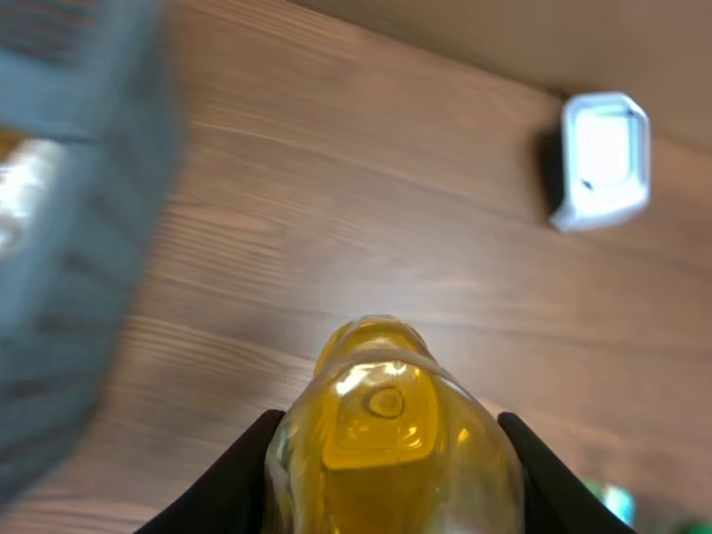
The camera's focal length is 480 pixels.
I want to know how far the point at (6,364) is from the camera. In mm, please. 420 millimetres
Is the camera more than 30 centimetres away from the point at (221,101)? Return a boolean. true
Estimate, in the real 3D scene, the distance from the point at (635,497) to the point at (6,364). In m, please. 0.63 metres
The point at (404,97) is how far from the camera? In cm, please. 55 centimetres
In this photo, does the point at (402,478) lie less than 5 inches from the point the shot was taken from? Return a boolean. true
